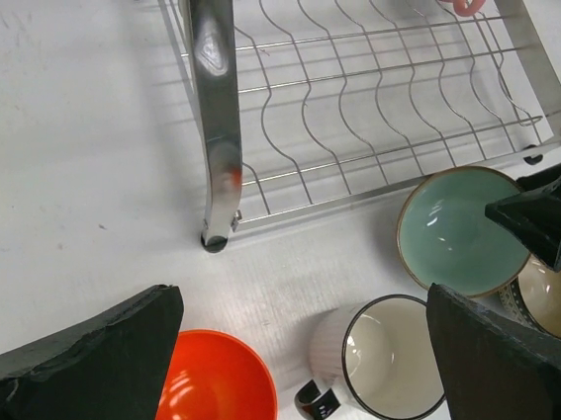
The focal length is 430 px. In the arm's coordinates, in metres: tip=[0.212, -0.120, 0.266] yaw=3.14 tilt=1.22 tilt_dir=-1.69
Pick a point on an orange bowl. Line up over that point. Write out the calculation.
Orange bowl: pixel (217, 412)
Going straight down, the gripper lands at: (230, 342)
Offset right in the picture ≈ -0.003 m
Offset up in the picture ≈ -0.051 m
Picture right, in the arm's axes = (cos(yaw), sin(yaw)) = (cos(3.14), sin(3.14)) = (-1.000, 0.002)
Picture up, in the arm's axes = (-sin(yaw), cos(yaw)) = (-0.002, -1.000)
Move = offset right * picture right + offset up * picture up = -0.003 * (-1.000, 0.002) + (-0.051) * (-0.002, -1.000) = (0.003, 0.051) m
Goal = tip + move = (0.212, -0.120) + (0.003, 0.051) = (0.215, -0.069) m
Distance to move = sqrt(0.003^2 + 0.051^2) = 0.051 m
Lined up to begin with (within 0.02 m)? 0.051 >= 0.02, so no
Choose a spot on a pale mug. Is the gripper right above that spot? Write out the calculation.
Pale mug: pixel (371, 351)
Going straight down, the gripper lands at: (230, 342)
Offset right in the picture ≈ 0.132 m
Offset up in the picture ≈ -0.002 m
Picture right, in the arm's axes = (cos(yaw), sin(yaw)) = (cos(3.14), sin(3.14)) = (-1.000, 0.002)
Picture up, in the arm's axes = (-sin(yaw), cos(yaw)) = (-0.002, -1.000)
Move = offset right * picture right + offset up * picture up = 0.132 * (-1.000, 0.002) + (-0.002) * (-0.002, -1.000) = (-0.132, 0.002) m
Goal = tip + move = (0.212, -0.120) + (-0.132, 0.002) = (0.080, -0.118) m
Distance to move = sqrt((-0.132)^2 + 0.002^2) = 0.132 m
Lined up (within 0.02 m)? 0.132 >= 0.02, so no
